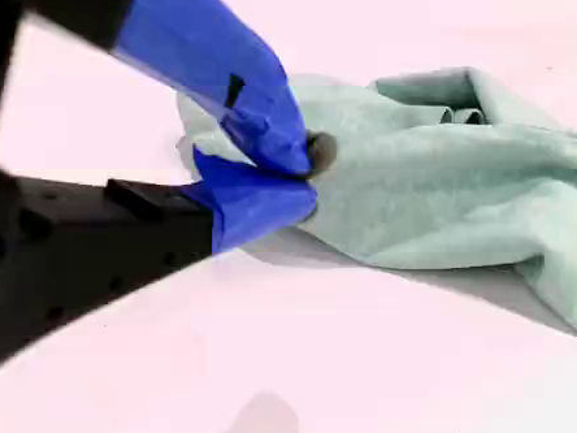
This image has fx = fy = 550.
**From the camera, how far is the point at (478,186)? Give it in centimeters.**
18.0 centimeters

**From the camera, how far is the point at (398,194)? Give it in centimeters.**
18.6 centimeters

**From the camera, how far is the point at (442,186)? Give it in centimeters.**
18.2 centimeters

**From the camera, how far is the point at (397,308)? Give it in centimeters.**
16.1 centimeters

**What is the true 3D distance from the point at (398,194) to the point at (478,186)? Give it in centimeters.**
2.7 centimeters

